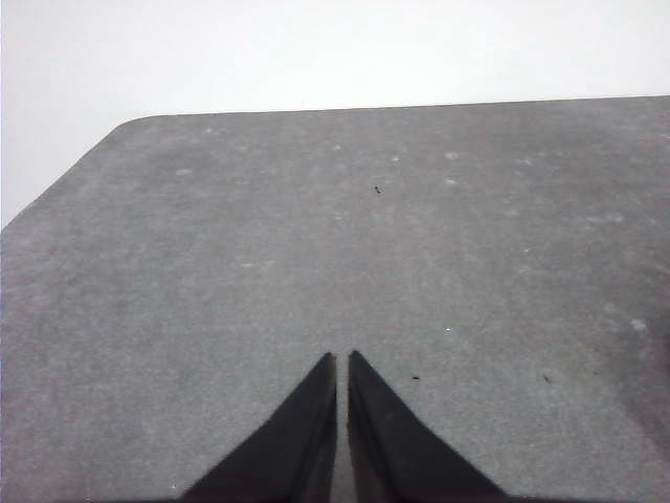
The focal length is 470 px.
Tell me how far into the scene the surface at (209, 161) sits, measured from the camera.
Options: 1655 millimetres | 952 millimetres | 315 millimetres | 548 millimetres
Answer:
548 millimetres
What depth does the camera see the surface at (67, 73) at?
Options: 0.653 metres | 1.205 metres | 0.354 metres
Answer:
0.653 metres
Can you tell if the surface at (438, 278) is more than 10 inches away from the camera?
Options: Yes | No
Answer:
Yes
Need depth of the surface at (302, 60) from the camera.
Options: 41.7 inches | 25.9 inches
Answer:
25.9 inches
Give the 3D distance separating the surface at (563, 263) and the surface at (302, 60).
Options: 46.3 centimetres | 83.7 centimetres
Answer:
46.3 centimetres
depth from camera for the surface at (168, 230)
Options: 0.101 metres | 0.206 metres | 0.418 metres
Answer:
0.418 metres
